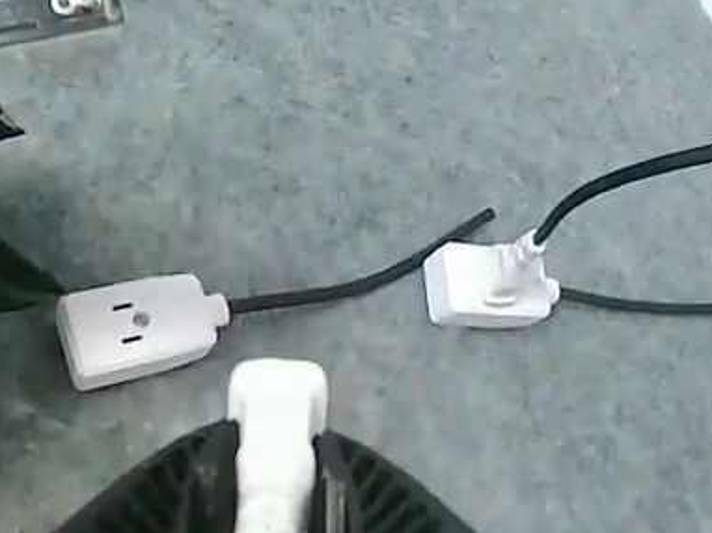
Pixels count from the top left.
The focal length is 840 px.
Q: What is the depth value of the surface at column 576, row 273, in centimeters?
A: Roughly 39 centimeters from the viewpoint.
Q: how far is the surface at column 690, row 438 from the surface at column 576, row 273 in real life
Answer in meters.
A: Around 0.09 meters.
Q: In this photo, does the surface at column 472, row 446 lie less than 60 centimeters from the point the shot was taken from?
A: Yep.
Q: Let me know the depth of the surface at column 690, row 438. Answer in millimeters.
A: About 367 millimeters.
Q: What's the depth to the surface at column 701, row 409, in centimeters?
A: About 38 centimeters from the camera.
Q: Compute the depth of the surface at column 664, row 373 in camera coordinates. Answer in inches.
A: About 15 inches from the camera.
